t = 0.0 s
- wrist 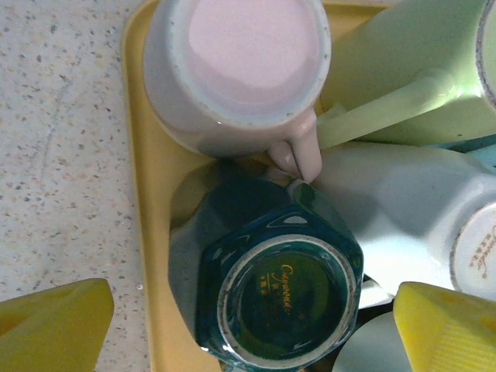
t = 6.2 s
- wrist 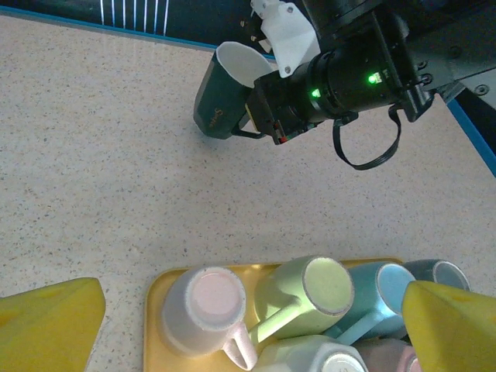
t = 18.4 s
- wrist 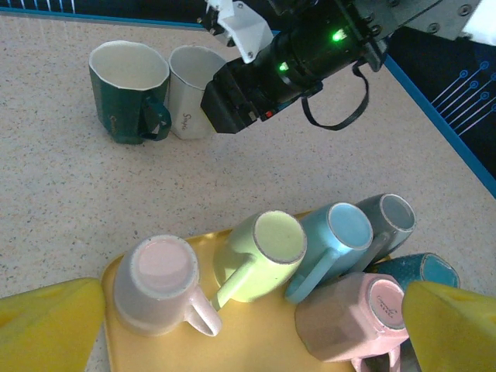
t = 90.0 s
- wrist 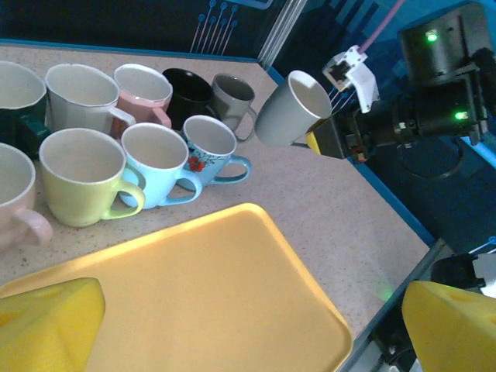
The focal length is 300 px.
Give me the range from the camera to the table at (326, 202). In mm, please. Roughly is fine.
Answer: 632 millimeters
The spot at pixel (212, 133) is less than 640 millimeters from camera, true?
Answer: Yes
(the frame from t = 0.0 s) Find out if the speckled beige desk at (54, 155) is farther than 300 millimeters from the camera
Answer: No
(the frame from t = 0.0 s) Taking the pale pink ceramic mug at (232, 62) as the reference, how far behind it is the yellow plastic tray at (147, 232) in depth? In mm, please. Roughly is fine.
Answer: 101 millimeters
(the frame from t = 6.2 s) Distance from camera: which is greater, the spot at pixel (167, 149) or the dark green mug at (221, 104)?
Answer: The spot at pixel (167, 149)
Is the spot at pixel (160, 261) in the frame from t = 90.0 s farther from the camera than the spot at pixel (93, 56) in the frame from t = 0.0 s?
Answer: Yes
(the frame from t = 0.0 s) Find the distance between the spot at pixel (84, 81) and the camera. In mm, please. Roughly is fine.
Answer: 177 millimeters
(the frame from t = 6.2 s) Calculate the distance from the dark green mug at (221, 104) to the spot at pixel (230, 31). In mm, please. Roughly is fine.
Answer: 333 millimeters
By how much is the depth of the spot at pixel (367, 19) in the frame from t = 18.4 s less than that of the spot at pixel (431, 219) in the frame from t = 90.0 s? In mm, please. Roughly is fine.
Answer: 537 millimeters
